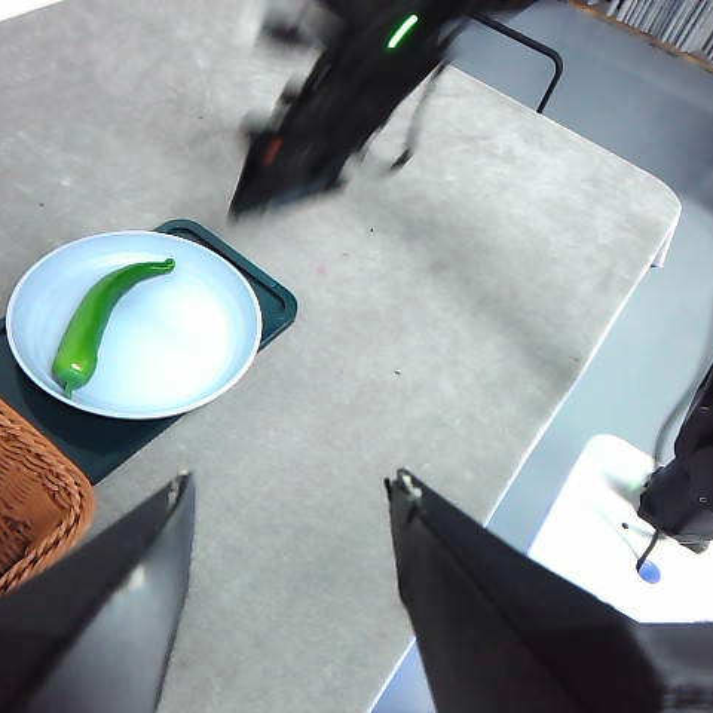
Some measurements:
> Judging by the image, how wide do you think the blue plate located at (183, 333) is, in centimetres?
20.5 centimetres wide.
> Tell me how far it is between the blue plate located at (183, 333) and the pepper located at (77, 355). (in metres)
Close to 0.095 metres.
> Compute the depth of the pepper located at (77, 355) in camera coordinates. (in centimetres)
About 52.4 centimetres from the camera.
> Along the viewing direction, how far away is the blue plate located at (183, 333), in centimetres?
About 58.3 centimetres from the camera.
